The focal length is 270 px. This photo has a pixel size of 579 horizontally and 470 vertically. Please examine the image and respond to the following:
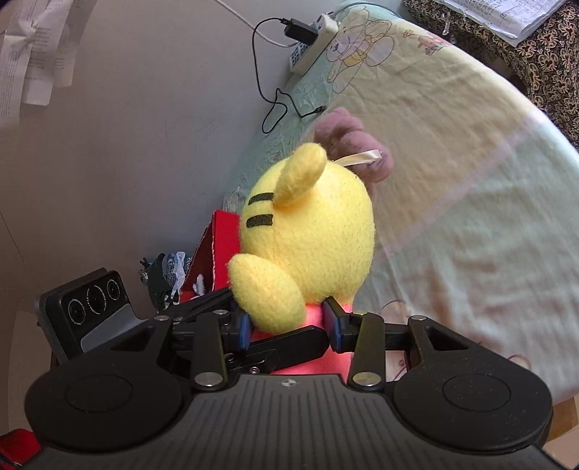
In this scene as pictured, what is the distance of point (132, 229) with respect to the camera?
1.060 meters

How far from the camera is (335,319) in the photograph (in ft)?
0.333

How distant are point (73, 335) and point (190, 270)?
1.459 ft

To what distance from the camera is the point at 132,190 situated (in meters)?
0.883

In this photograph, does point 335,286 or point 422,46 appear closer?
point 335,286

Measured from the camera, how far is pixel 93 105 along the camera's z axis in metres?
0.578

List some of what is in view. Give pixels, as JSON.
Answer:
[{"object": "mauve plush bear", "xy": [347, 141]}]

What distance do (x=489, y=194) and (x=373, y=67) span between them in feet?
0.927

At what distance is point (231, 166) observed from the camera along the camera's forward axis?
880 mm

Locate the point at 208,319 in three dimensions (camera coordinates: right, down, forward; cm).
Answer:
(-3.0, 3.1, 9.2)

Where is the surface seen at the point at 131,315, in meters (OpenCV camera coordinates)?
(-0.137, 0.069, 0.196)

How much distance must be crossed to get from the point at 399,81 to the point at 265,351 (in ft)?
1.147

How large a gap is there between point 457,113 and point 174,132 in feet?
2.517

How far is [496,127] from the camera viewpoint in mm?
173

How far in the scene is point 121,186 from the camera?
2.809 feet

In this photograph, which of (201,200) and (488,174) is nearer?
(488,174)

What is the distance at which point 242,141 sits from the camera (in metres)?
0.805

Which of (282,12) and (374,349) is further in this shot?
(282,12)
